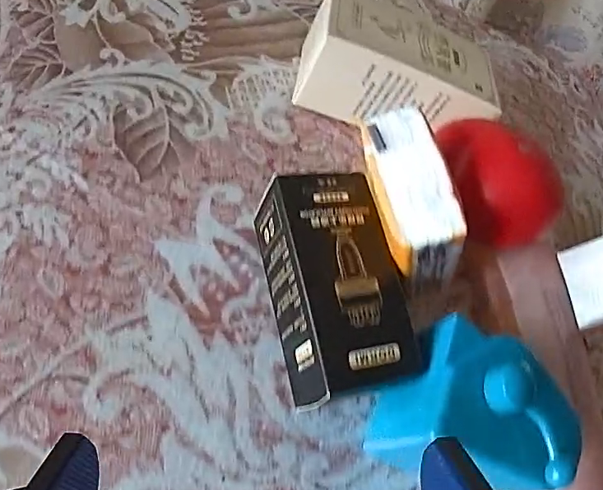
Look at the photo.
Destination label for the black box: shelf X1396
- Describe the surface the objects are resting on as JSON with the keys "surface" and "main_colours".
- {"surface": "patterned fabric", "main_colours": ["pink", "white", "beige"]}
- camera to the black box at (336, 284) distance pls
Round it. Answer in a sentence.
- From the lens, the black box at (336, 284) is about 17 cm away.
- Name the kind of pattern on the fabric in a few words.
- Leaves and swirling floral scrolls
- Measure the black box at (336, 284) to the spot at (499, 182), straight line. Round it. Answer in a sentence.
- The straight-line distance between the black box at (336, 284) and the spot at (499, 182) is 8 cm.
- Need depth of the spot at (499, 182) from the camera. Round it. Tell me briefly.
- The depth of the spot at (499, 182) is 19 cm.
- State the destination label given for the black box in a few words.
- Shelf X1396
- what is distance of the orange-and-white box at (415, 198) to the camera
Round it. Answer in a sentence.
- From where the picture was taken, the orange-and-white box at (415, 198) is about 17 cm away.
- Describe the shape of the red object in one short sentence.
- The red object looks rounded, like a ball.
